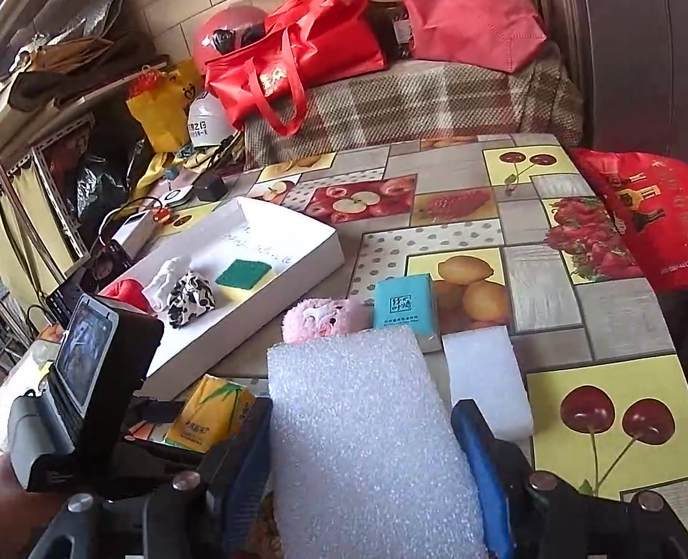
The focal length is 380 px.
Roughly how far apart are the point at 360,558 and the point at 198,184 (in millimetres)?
764

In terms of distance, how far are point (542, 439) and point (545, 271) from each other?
6.64 inches

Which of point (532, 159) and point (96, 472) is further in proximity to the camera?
point (532, 159)

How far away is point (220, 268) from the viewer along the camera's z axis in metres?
0.49

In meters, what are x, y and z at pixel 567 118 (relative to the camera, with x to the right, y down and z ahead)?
(0.411, -0.311, 0.590)

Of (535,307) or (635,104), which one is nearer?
(535,307)

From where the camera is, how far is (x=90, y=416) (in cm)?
14.9

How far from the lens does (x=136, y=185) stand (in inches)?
42.20

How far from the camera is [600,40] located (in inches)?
18.68

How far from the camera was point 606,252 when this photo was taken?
0.31 metres

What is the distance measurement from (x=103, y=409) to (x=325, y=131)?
0.76 meters

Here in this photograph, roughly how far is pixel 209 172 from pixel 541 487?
1.03 metres

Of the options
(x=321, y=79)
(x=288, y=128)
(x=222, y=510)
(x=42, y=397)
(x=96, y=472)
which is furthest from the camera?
(x=288, y=128)

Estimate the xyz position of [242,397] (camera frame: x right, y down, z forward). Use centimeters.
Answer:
(-7.9, 8.9, 28.0)

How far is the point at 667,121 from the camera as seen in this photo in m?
0.50

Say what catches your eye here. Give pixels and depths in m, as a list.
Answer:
- pink plush [320, 318]: 0.304 m
- red bag [663, 215]: 0.459 m
- blue tissue pack [404, 303]: 0.310 m
- white foam block [370, 458]: 0.098 m
- table [619, 321]: 0.248 m

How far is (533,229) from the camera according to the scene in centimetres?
37.2

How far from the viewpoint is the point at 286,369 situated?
0.13 metres
